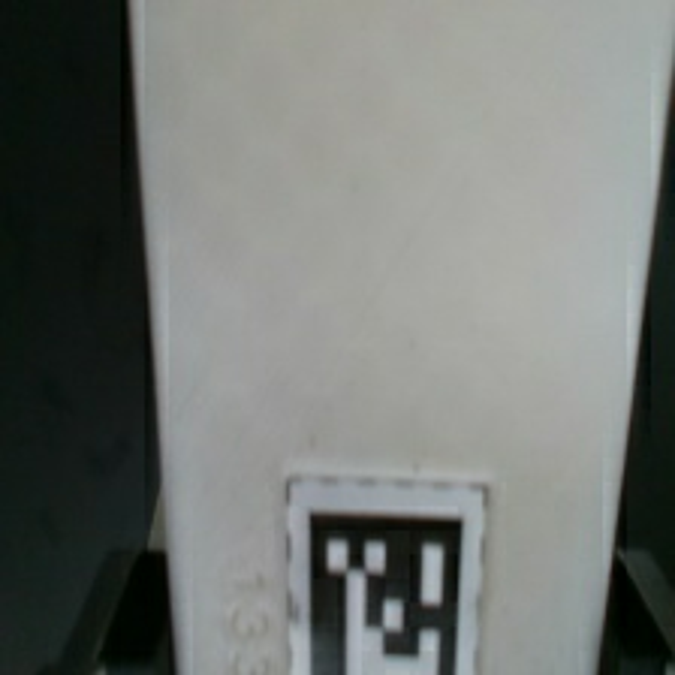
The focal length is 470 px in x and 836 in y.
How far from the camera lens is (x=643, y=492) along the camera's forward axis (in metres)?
0.286

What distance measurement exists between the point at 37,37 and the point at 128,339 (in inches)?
3.14

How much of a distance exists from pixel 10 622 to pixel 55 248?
0.377ft

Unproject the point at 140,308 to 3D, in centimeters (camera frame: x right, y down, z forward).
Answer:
(-9.4, -0.6, 22.3)

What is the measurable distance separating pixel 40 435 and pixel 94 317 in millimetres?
43

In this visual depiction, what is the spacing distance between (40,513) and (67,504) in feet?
0.042

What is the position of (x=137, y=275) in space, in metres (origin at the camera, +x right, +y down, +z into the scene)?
(-0.095, -0.015, 0.220)

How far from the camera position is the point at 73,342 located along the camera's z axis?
0.221 metres

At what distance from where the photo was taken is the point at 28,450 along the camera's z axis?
0.227 meters

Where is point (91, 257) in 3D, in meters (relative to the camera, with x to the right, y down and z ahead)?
(-0.113, -0.019, 0.216)

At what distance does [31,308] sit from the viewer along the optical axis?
0.707ft

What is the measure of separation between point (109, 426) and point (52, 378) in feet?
0.091

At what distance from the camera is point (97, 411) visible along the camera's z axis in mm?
228

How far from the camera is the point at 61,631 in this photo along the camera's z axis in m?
0.246

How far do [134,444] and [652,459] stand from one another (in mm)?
290

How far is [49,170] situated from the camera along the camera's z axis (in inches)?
8.14

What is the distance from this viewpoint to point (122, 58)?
20.3 centimetres

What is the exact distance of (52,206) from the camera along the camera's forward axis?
8.24 inches
